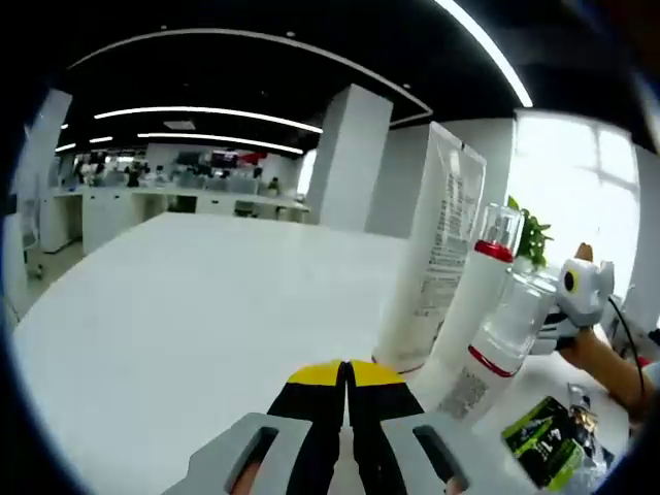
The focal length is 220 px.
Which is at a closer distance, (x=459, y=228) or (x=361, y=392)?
(x=361, y=392)

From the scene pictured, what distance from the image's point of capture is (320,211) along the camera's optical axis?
2.705m

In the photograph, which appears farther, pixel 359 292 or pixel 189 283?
pixel 359 292

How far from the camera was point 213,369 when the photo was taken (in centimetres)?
12.7

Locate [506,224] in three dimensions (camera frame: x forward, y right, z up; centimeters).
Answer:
(15.4, 15.0, 3.3)

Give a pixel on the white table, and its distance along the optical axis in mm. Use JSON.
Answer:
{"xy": [186, 299], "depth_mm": 199}

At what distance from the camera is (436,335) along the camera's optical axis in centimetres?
13.1

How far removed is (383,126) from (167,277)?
3191mm

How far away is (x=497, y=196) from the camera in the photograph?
1962mm

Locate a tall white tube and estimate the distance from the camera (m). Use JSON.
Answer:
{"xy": [438, 242], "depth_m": 0.106}

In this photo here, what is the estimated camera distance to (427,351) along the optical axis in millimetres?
131

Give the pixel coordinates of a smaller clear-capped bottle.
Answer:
(518,322)

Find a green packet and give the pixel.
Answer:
(543, 435)

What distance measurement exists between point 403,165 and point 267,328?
3.549 meters

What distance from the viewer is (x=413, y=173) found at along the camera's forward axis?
9.898 ft

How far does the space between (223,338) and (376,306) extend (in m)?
0.205

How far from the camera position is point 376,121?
101.39 inches

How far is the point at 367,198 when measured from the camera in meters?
2.918

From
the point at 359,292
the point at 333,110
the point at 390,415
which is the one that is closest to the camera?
the point at 390,415

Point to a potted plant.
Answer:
[531, 232]

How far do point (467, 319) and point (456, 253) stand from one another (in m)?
0.099

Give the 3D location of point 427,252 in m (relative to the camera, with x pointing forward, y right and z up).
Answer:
(0.107, 0.045, 0.004)
